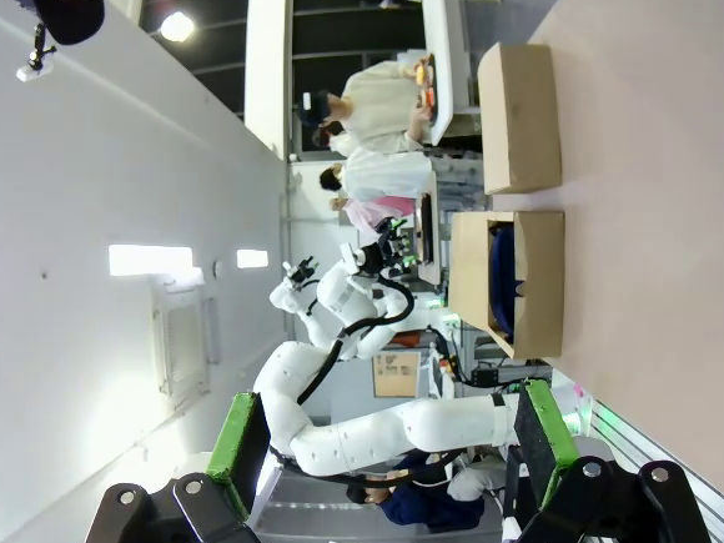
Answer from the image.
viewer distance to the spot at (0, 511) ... 47.3 inches
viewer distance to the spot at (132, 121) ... 97.4 inches
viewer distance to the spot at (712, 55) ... 10.9 inches
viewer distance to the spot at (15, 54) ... 55.5 inches
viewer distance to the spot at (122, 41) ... 88.9 inches
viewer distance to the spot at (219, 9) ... 222.4 inches
